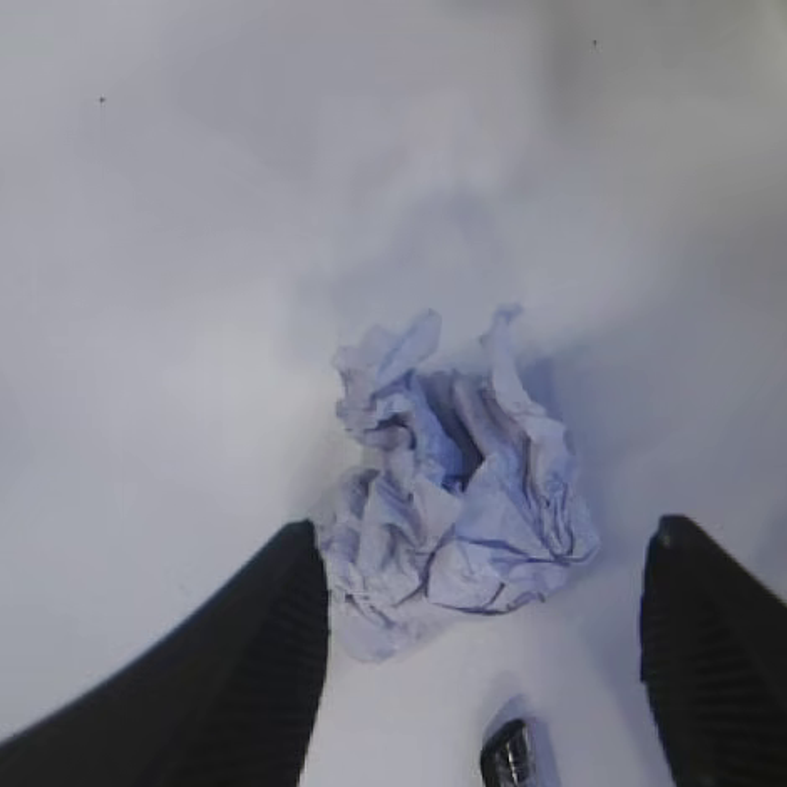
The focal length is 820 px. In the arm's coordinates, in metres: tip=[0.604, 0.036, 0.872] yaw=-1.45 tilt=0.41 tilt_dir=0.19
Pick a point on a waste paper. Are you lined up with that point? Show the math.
Waste paper: at (451, 486)
Where the gripper would land: (480, 494)
Error right in the picture ≈ -0.006 m
Error up in the picture ≈ 0.002 m
Picture right, in the arm's axes = (cos(yaw), sin(yaw)) = (cos(-1.45), sin(-1.45)) = (0.121, -0.993)
Picture up, in the arm's axes = (-sin(yaw), cos(yaw)) = (0.993, 0.121)
Move = error right * picture right + error up * picture up = -0.006 * (0.121, -0.993) + 0.002 * (0.993, 0.121) = (0.001, 0.006) m
Goal = tip + move = (0.604, 0.036) + (0.001, 0.006) = (0.605, 0.042) m
Length of the move = sqrt(0.001^2 + 0.006^2) = 0.006 m
Lined up (within 0.02 m)? 0.006 < 0.02, so yes
